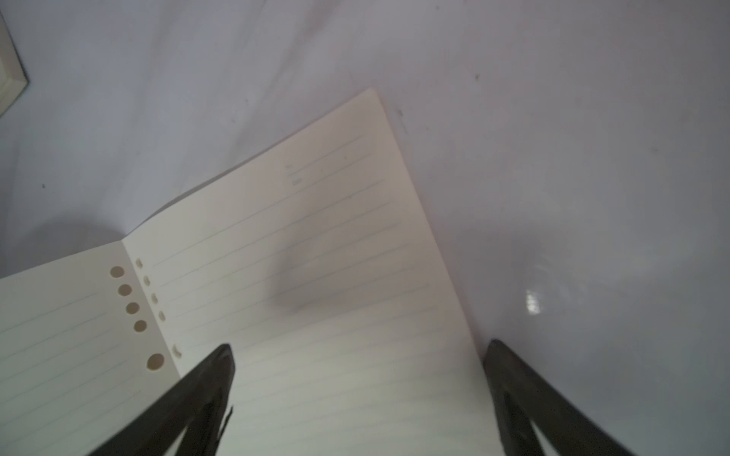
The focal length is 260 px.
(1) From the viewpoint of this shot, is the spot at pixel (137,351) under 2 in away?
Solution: no
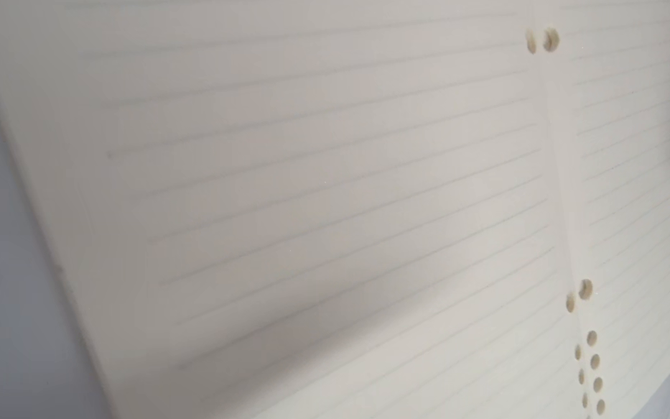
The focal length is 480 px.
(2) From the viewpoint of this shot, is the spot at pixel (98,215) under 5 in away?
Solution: yes
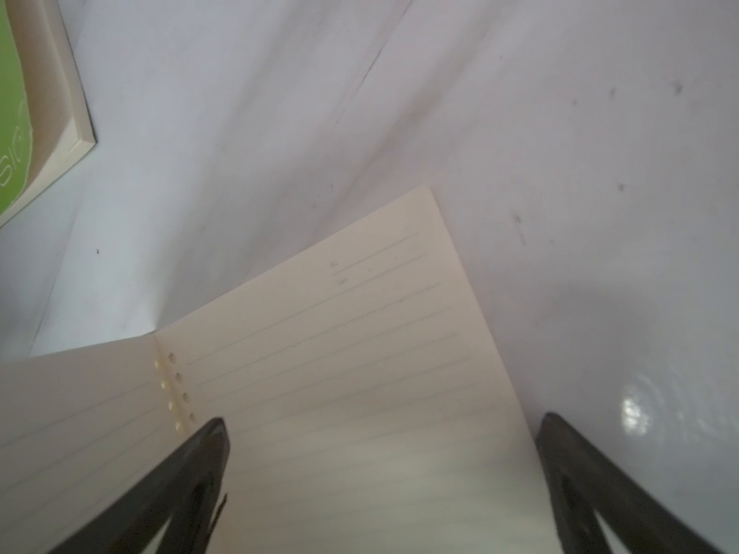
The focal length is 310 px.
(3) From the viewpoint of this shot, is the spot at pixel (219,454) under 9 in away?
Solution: yes
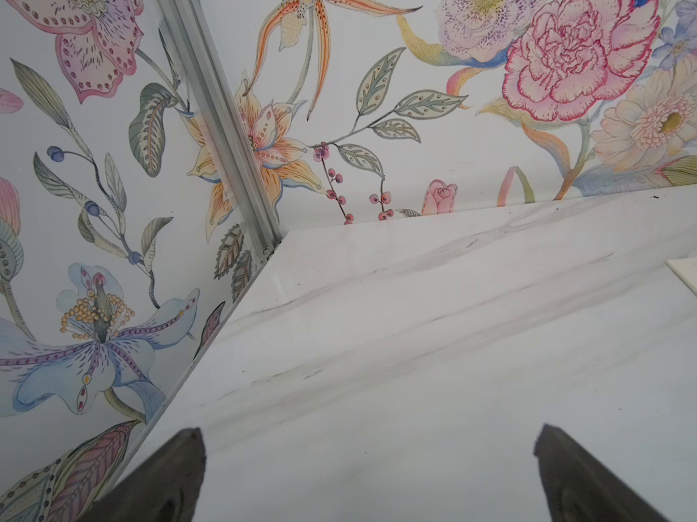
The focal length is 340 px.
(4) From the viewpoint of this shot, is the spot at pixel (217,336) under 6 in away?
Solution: no
